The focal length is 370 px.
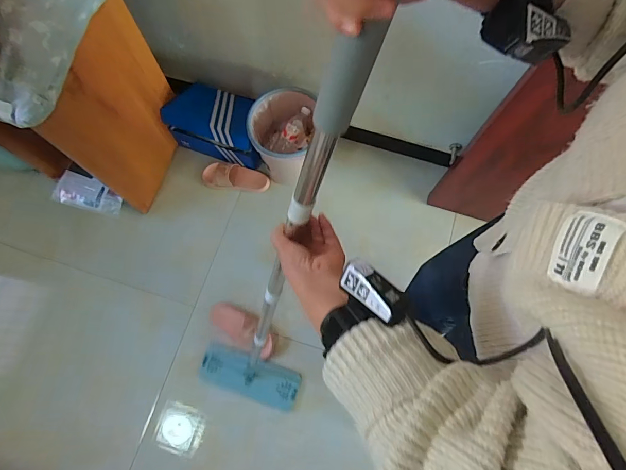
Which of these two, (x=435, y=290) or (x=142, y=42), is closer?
(x=435, y=290)

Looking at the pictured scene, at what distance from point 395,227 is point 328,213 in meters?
0.256

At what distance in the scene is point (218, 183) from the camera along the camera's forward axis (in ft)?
4.577

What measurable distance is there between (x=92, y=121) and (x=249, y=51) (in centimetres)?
57.2

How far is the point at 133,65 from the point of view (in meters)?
1.082

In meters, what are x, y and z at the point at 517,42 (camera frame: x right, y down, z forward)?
(0.142, -0.134, 0.254)

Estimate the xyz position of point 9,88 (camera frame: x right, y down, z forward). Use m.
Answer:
(-0.501, -0.241, 0.604)

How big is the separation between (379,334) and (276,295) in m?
0.326

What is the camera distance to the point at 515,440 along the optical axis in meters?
0.212

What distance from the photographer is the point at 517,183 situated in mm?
1133

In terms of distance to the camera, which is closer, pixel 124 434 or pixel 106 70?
pixel 106 70

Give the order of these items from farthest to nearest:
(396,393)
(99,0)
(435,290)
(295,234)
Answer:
1. (435,290)
2. (99,0)
3. (295,234)
4. (396,393)

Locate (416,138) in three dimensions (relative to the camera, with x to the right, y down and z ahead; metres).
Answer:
(0.374, -0.348, 1.326)

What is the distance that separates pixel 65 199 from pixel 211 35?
0.737 meters

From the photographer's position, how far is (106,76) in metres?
0.987

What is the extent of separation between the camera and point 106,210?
1241mm

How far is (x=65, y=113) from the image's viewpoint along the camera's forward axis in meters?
0.878

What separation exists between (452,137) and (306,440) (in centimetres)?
114.9

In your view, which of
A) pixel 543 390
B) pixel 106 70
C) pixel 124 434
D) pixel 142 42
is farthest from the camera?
pixel 124 434

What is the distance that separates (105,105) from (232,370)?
0.872 metres

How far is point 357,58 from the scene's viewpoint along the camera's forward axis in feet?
0.830

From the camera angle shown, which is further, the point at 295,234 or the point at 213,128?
the point at 213,128

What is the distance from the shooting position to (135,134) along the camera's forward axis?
3.832 feet
